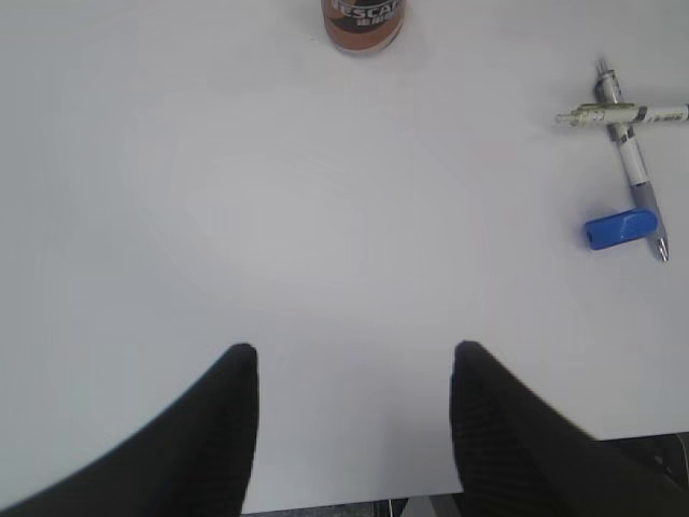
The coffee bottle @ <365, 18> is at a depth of 337 mm.
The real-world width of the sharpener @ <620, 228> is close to 19 mm.
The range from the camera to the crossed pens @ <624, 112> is 362 mm.
